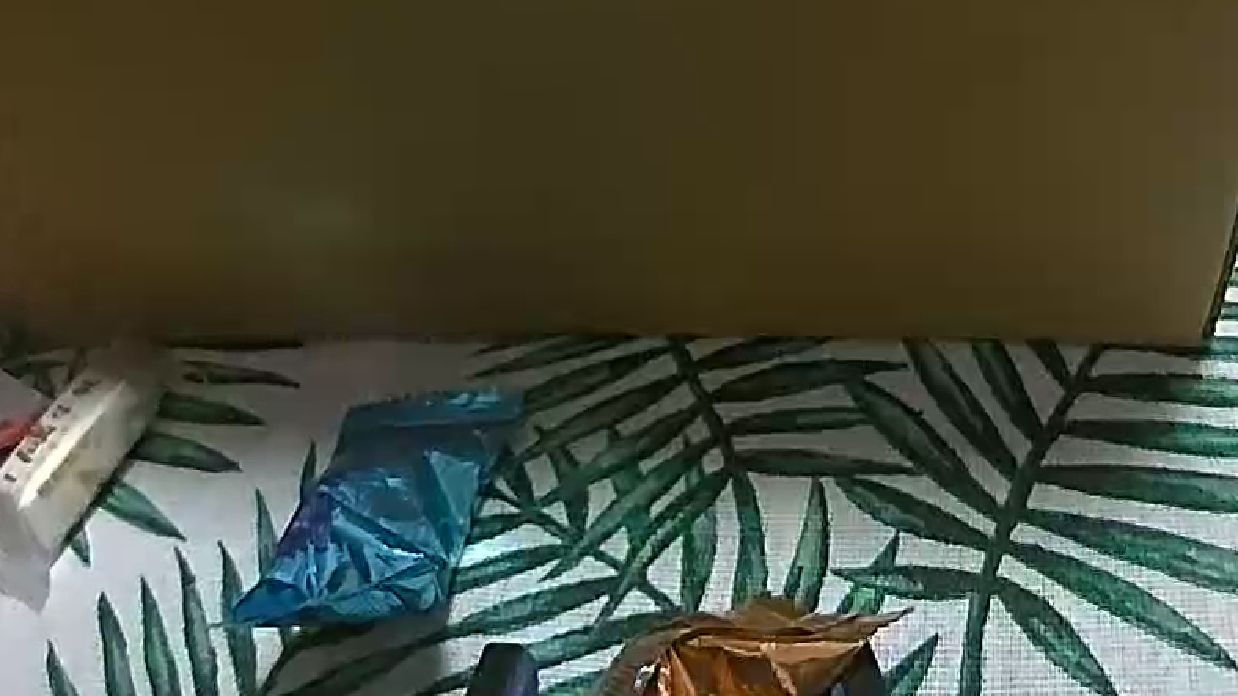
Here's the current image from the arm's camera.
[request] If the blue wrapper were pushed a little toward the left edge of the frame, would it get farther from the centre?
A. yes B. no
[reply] A
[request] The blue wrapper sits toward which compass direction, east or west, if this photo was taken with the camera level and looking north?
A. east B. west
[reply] B
